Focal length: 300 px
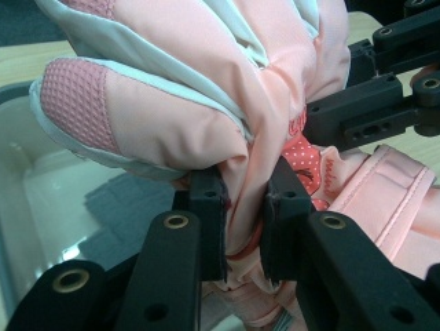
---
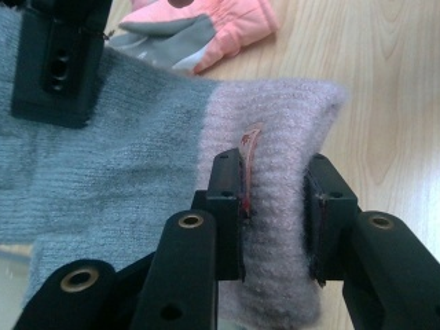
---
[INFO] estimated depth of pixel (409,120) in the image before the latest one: 10.7 centimeters
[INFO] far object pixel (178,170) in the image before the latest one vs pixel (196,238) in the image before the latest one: Pixel (178,170) in the image before the latest one
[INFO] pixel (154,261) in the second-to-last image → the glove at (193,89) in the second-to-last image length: 4.6 centimeters
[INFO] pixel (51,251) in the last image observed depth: 13.0 centimeters
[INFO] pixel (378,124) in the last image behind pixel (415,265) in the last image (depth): 19.5 centimeters
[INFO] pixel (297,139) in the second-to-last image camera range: 10.0 centimeters
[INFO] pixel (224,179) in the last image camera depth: 8.6 centimeters
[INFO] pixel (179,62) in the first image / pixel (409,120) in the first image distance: 8.3 centimeters
